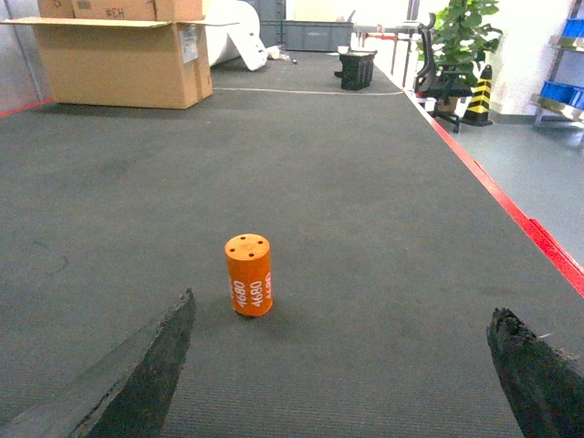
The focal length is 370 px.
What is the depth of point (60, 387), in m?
0.295
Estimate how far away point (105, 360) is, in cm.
7.5
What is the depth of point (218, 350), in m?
0.357
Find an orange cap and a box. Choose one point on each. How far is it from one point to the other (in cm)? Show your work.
Orange cap: at (246, 250), depth ≈ 36.4 cm
Box: at (114, 13), depth ≈ 107.6 cm
Difference in the image plane ≈ 81.9 cm
Depth difference = 107.6 - 36.4 = 71.2 cm
Straight-line distance = sqrt(difference in the image plane^2 + depth difference^2) = sqrt(81.9^2 + 71.2^2) = 108.5 cm
